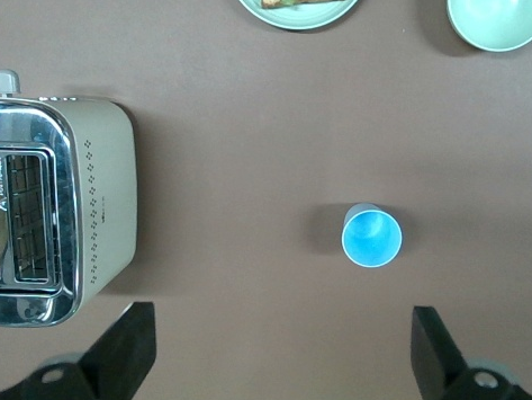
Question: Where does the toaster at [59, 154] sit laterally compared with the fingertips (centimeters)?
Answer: Left 25.1cm

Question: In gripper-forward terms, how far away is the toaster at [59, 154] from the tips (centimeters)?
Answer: 28.8cm

